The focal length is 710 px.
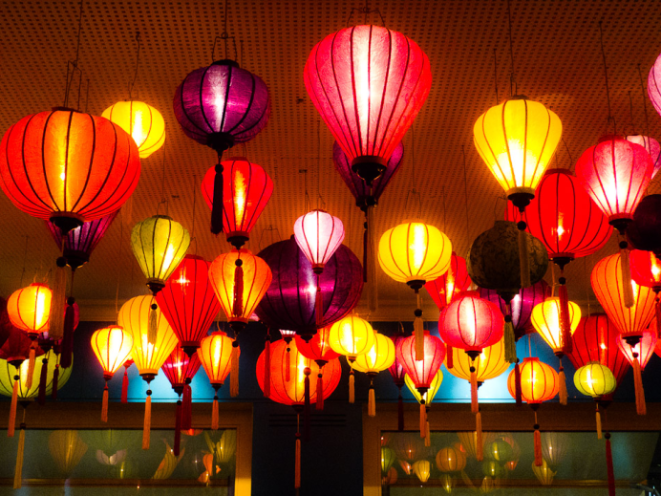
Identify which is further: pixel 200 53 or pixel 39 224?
pixel 39 224

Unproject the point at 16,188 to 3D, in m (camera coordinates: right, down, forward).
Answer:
(-1.00, -0.19, 2.25)

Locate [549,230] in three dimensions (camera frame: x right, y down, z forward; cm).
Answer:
(94, -7, 302)

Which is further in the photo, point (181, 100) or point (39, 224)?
point (39, 224)

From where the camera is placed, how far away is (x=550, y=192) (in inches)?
120

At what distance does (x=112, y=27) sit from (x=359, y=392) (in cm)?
383

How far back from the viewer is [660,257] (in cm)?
289

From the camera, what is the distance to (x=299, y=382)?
4574 mm

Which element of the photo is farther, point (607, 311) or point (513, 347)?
point (607, 311)

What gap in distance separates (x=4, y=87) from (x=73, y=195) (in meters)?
1.49

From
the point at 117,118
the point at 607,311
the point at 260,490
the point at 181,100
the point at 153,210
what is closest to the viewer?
the point at 181,100

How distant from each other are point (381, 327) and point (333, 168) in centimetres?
241

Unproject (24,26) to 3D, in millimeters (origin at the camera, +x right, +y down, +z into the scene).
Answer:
(-1295, -937, 2988)

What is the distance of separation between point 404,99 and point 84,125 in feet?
3.38

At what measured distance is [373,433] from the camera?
6.18m

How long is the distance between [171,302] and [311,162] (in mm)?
1128

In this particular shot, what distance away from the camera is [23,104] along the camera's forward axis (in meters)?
3.52

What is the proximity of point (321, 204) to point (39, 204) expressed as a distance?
243 centimetres

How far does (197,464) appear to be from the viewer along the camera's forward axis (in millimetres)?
6160

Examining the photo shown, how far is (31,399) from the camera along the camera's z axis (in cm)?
541

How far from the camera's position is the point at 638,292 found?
3.54m

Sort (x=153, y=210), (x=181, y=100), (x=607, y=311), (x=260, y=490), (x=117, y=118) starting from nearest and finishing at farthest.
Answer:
1. (x=181, y=100)
2. (x=117, y=118)
3. (x=607, y=311)
4. (x=153, y=210)
5. (x=260, y=490)

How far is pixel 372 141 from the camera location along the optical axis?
217 cm
